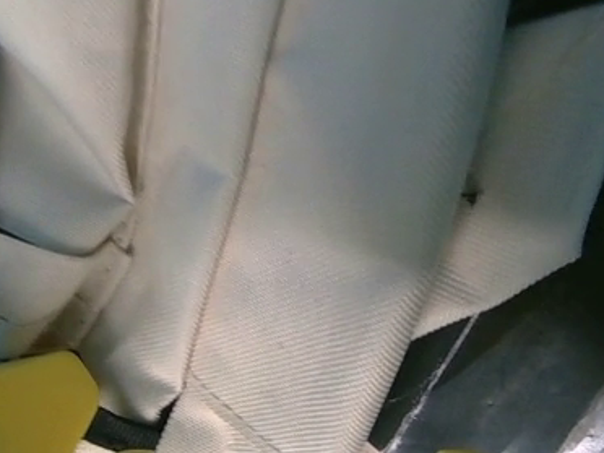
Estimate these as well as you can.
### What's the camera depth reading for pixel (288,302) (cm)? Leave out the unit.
13.5

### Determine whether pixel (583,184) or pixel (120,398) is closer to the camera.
pixel (583,184)

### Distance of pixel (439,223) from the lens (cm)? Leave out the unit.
11.3

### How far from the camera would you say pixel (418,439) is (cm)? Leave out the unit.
13.6

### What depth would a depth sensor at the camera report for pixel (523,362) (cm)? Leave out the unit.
12.0

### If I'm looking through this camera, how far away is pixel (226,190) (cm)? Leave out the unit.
13.5

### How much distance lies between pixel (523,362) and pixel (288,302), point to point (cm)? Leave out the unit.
4.8

